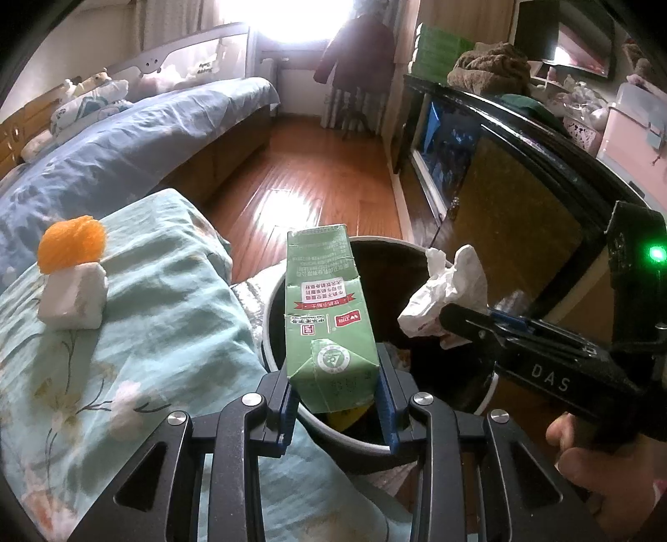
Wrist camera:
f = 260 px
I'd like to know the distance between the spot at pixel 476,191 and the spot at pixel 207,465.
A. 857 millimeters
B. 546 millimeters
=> B
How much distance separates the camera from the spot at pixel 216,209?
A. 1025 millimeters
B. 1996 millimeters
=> A
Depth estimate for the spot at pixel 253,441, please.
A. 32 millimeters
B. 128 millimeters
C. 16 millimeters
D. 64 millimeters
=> D
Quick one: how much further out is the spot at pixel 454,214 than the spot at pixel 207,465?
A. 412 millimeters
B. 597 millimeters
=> A
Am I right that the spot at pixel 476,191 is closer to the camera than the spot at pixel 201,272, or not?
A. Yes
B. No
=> B
